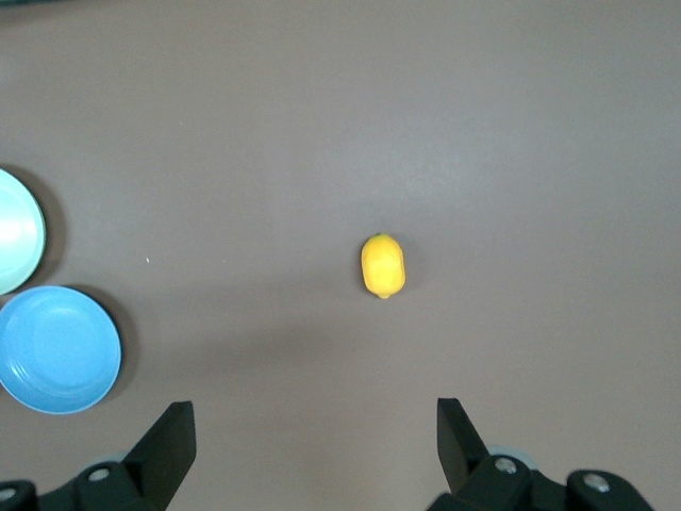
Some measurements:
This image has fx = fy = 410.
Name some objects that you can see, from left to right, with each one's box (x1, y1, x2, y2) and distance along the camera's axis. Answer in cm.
blue plate: [0, 286, 121, 414]; 63.2 cm
blue plate: [0, 169, 46, 294]; 61.3 cm
yellow lemon: [361, 233, 405, 299]; 56.2 cm

